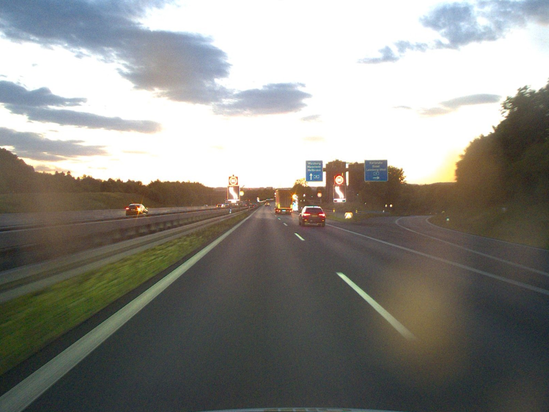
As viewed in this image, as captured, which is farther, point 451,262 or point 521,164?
point 521,164

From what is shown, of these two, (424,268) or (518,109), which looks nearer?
(424,268)

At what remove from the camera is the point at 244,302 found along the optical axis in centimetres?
866

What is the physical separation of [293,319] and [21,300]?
142 inches

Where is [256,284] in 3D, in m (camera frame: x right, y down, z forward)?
(-0.34, 1.43, 10.64)

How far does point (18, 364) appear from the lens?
534 centimetres

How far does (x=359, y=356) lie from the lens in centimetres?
565

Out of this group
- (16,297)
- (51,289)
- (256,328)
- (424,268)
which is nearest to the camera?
(16,297)

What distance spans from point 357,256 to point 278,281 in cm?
596

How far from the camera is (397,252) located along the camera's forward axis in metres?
18.1

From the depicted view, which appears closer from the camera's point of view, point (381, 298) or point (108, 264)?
point (381, 298)

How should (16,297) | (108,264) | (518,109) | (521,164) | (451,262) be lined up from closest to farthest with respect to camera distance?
(16,297) → (108,264) → (451,262) → (521,164) → (518,109)

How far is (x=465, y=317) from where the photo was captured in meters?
7.69

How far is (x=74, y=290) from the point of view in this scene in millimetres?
8775

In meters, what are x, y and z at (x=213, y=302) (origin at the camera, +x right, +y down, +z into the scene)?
(-0.95, 1.43, 8.61)

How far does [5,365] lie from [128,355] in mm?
1123

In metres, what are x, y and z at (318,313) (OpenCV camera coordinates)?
(0.62, 1.46, 7.86)

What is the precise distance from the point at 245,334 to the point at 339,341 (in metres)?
1.13

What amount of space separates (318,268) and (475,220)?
39.3 metres

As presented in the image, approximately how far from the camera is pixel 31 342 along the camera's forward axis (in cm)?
587

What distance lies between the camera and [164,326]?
6.99 m

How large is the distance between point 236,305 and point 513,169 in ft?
139

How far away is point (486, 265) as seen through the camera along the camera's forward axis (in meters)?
14.9
